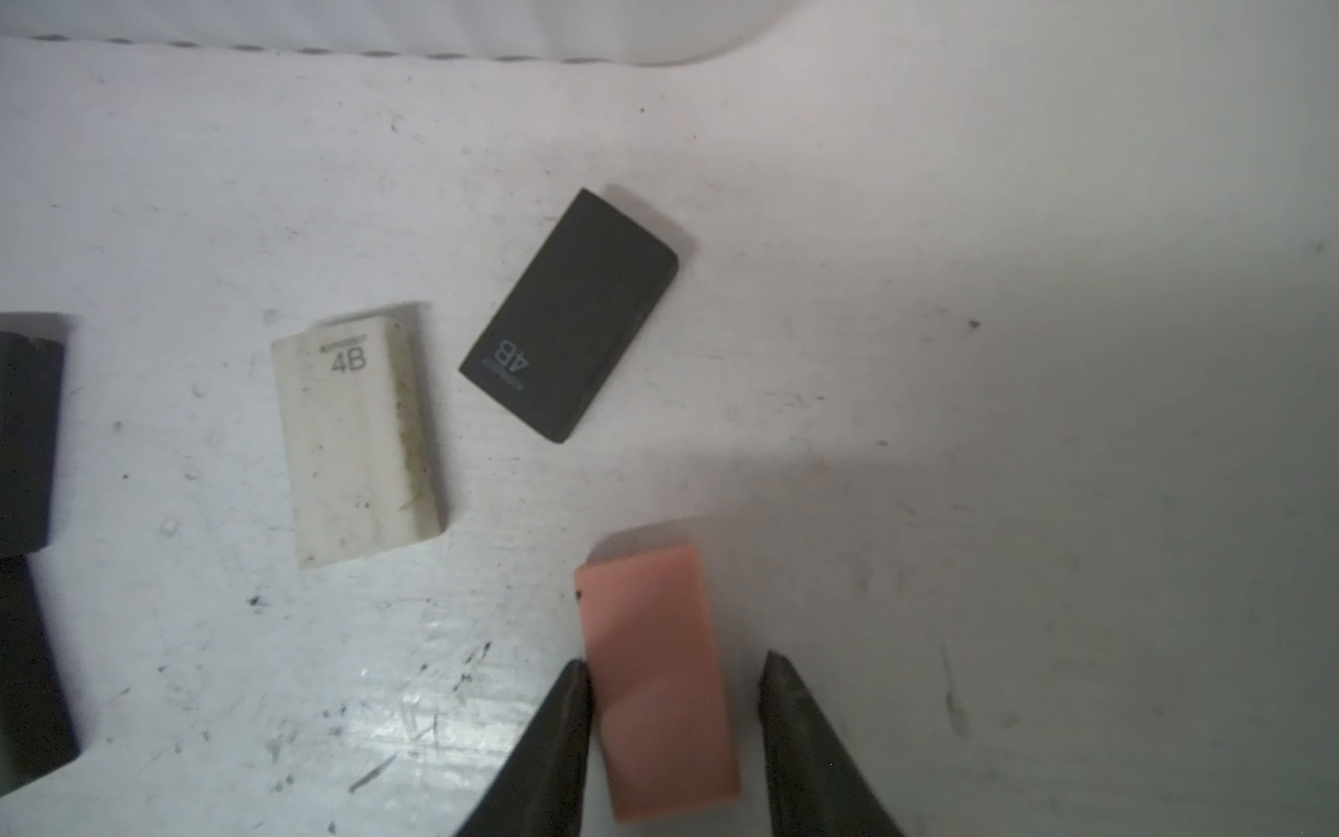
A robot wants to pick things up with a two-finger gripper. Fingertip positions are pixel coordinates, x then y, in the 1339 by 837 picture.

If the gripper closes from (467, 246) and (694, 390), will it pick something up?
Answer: Yes

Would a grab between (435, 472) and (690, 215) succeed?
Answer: No

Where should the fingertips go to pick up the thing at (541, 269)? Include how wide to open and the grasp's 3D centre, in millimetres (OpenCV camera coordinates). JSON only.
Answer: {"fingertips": [[489, 257], [666, 387]], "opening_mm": 48, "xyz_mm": [-21, -19, 103]}

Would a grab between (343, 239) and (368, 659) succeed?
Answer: Yes

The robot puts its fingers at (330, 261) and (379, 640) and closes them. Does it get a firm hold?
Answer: Yes

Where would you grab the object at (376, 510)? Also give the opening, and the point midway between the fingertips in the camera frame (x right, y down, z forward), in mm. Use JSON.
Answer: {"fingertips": [[319, 293], [414, 599]], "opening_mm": 66, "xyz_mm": [-66, 6, 102]}

